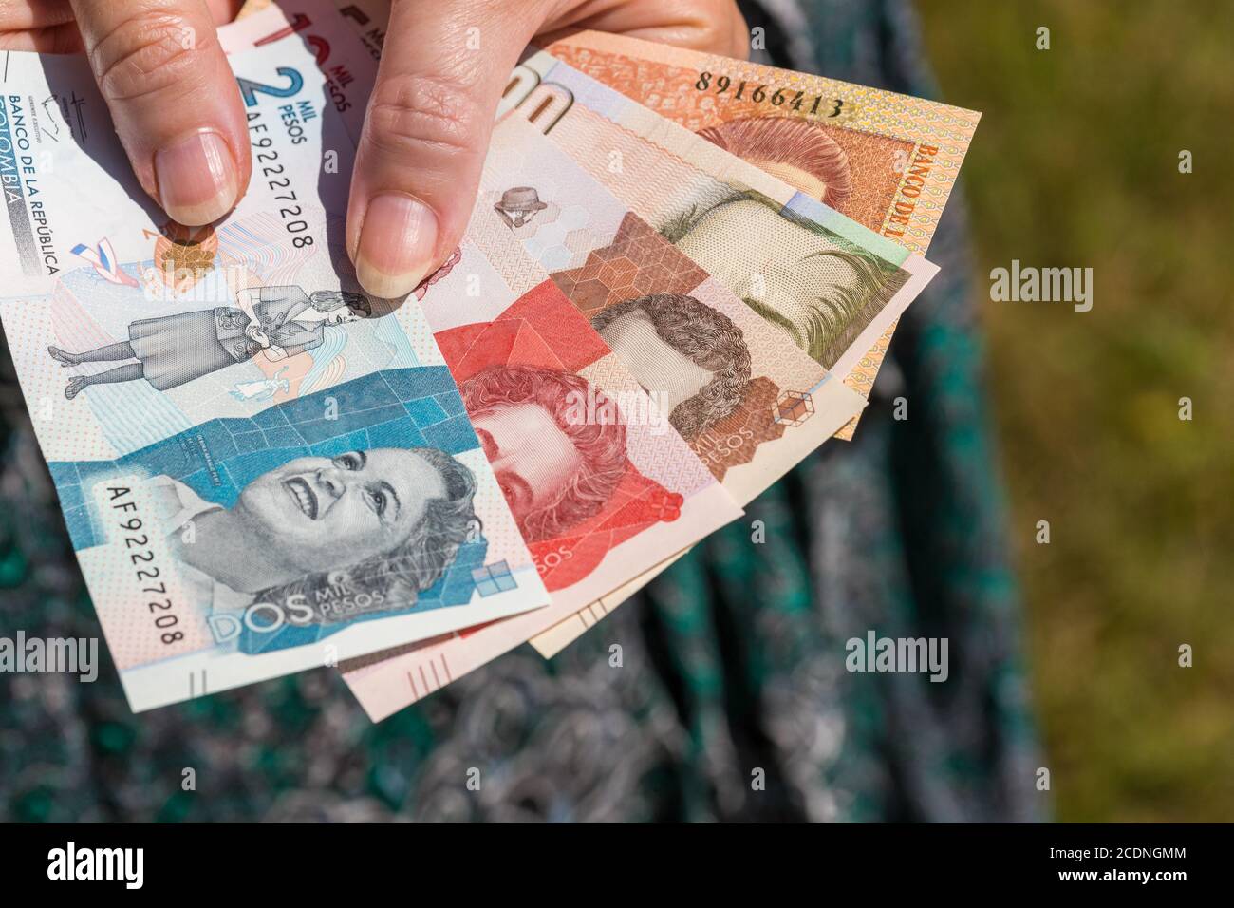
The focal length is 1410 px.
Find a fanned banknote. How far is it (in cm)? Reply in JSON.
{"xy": [724, 230], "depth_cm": 21.9}
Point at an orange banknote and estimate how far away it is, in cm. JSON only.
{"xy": [801, 135], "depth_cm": 22.8}
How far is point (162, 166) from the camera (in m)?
0.199
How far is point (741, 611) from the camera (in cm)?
23.3
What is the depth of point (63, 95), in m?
0.209
